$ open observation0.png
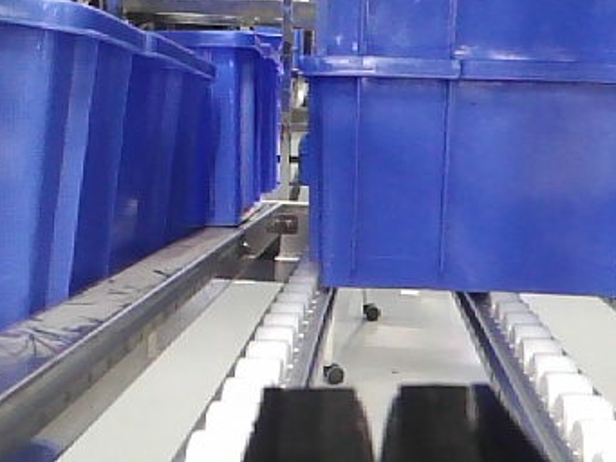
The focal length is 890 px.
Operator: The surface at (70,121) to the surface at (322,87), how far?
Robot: Roughly 23.0 cm.
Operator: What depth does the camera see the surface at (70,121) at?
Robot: 45.5 cm.
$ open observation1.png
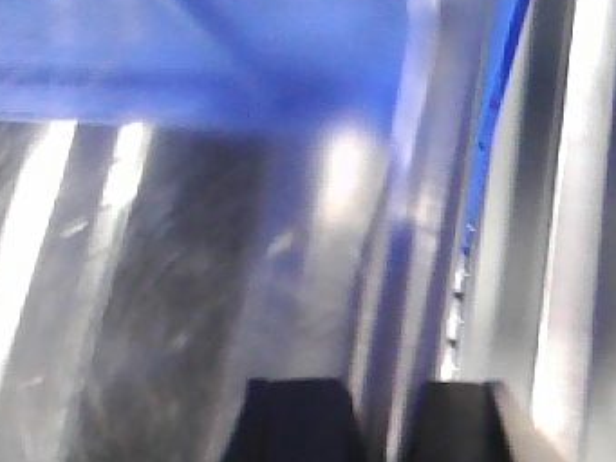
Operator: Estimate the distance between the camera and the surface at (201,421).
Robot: The camera is 23.3 cm from the surface at (201,421).
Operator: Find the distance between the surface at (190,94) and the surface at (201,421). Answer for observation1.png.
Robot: Close to 9.0 cm.
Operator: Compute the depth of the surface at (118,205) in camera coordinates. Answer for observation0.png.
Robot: Depth: 57.6 cm.
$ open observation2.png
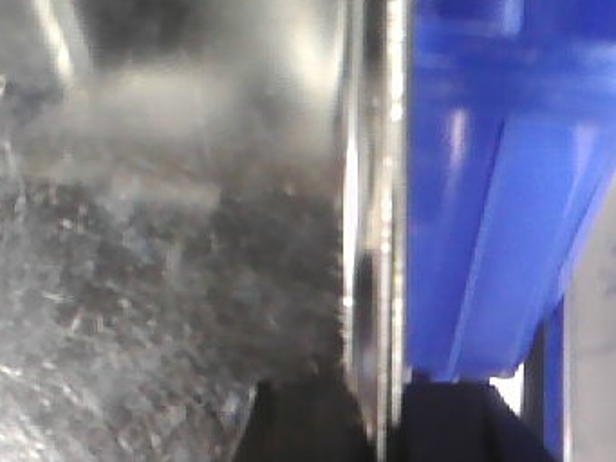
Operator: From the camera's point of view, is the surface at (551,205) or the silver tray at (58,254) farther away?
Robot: Probably the surface at (551,205).
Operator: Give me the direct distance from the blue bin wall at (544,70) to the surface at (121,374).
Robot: ~12.4 cm
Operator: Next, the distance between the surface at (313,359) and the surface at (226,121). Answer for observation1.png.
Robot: About 7.3 cm apart.
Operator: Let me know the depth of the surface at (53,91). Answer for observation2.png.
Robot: About 19.4 cm.
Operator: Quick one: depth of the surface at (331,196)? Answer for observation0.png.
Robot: Its depth is about 65.9 cm.
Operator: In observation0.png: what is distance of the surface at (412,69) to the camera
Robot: Its depth is about 61.5 cm.
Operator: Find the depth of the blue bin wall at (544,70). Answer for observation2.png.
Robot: The depth is 21.8 cm.
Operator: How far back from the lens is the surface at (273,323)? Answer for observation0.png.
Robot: About 55.9 cm from the camera.
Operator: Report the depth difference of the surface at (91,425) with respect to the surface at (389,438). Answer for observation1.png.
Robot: Around 13.3 cm, I think.
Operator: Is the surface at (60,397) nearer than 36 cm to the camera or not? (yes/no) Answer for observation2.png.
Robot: Yes
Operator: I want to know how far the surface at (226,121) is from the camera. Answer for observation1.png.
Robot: About 25.5 cm.
